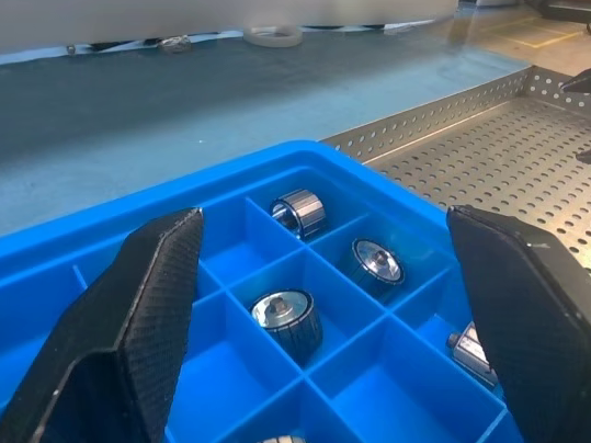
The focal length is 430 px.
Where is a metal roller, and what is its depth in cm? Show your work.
Location: (298, 211)
Endpoints: (284, 196), (318, 230)
Size in the image = √((318 - 284)² + (230 - 196)²) = 48 px
Real size ≈ 3.0 cm
Distance from the camera = focal length × real size / size in the image = 430 × 3.0 / 48 = 26.9 cm
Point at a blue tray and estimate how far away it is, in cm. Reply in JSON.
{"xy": [382, 381], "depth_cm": 20.3}
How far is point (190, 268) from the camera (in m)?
0.094
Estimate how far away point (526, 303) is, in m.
0.072
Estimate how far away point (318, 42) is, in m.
0.673
